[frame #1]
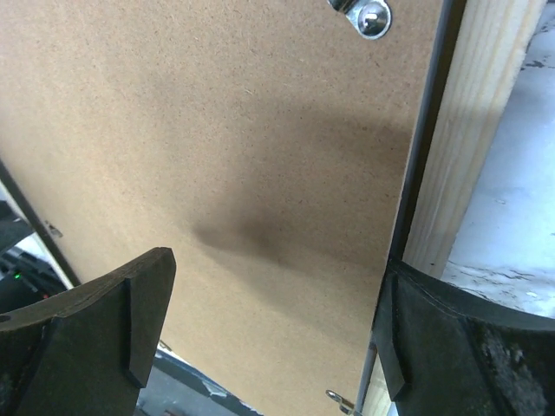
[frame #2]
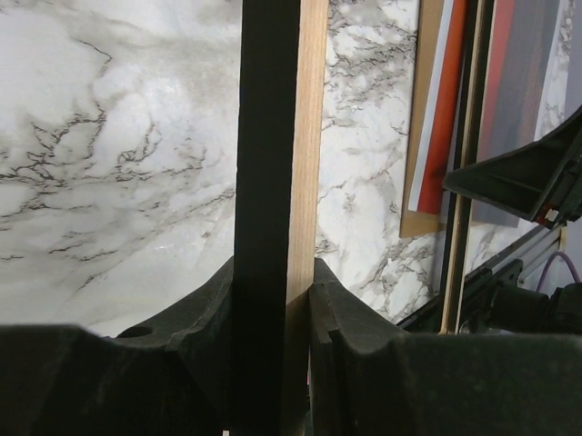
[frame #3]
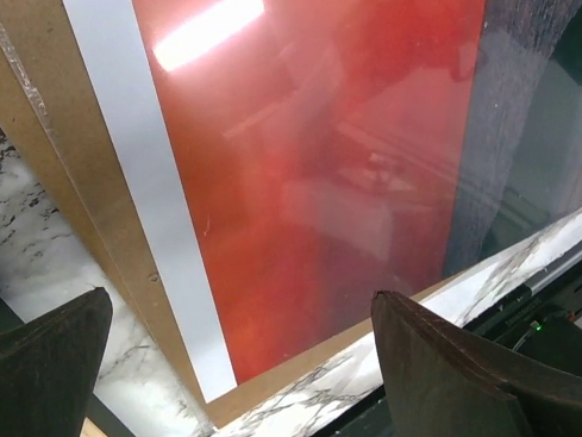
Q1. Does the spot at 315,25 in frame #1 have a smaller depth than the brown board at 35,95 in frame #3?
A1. yep

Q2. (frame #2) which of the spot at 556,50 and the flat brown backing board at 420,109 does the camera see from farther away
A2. the spot at 556,50

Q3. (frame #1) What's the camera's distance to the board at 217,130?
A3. 12.8 cm

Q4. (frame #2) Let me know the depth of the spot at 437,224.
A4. 38.1 cm

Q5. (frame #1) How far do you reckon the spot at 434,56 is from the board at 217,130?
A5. 7.7 cm

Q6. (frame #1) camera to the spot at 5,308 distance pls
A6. 43.8 cm

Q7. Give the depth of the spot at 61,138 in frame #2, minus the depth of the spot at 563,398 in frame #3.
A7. 9.7 cm

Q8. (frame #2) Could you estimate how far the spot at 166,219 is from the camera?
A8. 20.0 cm

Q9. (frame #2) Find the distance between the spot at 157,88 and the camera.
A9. 18.6 cm

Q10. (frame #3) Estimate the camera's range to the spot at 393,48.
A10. 17.3 cm

